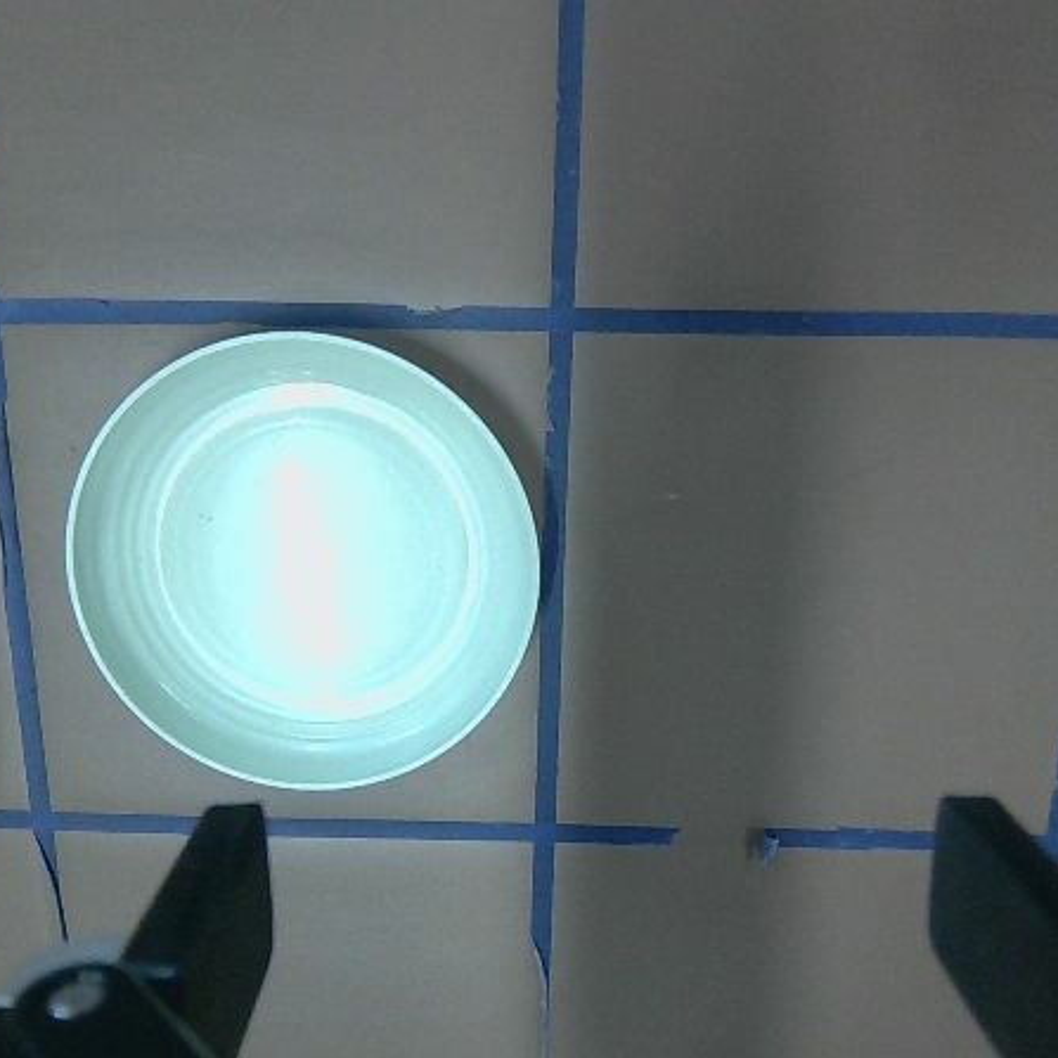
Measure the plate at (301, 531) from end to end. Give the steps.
True size ≈ 19.6 cm
Edge pixels: (134, 393), (470, 729)
Size in the image = √((470 − 134)² + (729 − 393)²) = 475 px
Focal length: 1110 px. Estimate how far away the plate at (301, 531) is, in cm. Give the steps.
Distance = focal length × true size / size in the image = 1110 × 19.6 / 475 = 45.8 cm
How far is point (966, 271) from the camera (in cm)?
44.5
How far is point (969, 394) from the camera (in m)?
0.459
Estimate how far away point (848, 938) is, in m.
0.534
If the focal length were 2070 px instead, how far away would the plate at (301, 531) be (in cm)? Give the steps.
Distance = focal length × true size / size in the image = 2070 × 19.6 / 475 = 85.4 cm
